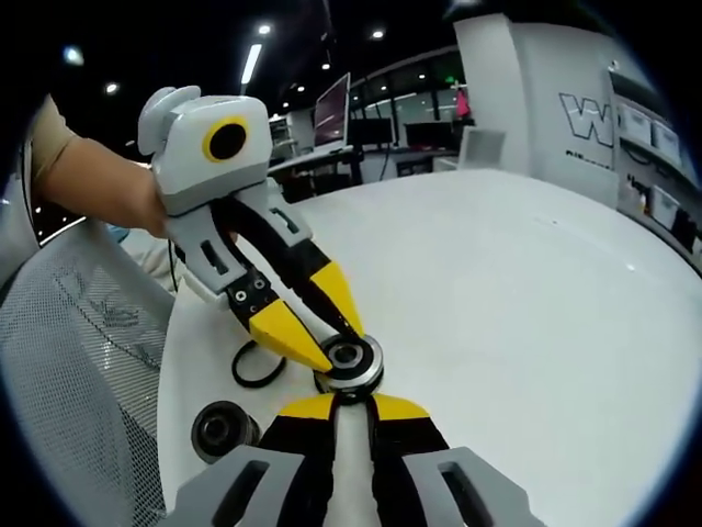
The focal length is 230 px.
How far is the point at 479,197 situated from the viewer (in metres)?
0.44

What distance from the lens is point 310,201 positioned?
20.87 inches

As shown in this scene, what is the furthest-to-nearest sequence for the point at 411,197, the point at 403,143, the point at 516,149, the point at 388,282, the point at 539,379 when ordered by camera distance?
the point at 403,143 → the point at 516,149 → the point at 411,197 → the point at 388,282 → the point at 539,379

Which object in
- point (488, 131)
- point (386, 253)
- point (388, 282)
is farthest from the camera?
point (488, 131)

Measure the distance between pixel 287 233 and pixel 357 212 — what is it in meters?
0.29

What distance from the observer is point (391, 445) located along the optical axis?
6.3 cm

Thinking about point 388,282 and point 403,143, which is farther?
point 403,143

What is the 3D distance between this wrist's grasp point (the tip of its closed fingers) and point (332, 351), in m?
0.03

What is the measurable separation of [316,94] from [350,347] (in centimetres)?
491.0

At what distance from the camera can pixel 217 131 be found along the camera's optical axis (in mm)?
81

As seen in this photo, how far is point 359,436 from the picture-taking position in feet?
0.34

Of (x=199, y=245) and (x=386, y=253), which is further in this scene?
(x=386, y=253)

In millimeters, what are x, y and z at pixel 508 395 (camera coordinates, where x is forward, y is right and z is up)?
(102, 92, -69)

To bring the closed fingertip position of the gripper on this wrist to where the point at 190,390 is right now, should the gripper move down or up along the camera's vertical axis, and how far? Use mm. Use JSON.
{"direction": "down", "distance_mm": 23}

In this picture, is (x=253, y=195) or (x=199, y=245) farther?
(x=253, y=195)

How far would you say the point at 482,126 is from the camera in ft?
5.04

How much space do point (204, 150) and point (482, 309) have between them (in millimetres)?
213

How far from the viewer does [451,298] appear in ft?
0.60

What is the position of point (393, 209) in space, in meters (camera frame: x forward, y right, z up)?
(0.403, 0.071, 0.125)

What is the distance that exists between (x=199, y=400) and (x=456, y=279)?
0.24 meters

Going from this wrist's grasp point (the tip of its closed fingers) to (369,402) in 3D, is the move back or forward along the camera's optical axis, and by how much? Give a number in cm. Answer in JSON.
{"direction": "back", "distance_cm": 2.1}

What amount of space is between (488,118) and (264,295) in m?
2.29

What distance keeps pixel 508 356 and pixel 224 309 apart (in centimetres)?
17.7

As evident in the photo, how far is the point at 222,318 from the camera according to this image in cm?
20.0

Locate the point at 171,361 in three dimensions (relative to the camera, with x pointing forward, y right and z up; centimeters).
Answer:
(15.4, -16.6, -7.6)

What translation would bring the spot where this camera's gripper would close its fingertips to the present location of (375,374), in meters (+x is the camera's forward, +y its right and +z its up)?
(-0.008, 0.008, 0.010)

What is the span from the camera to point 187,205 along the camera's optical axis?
10.2 cm
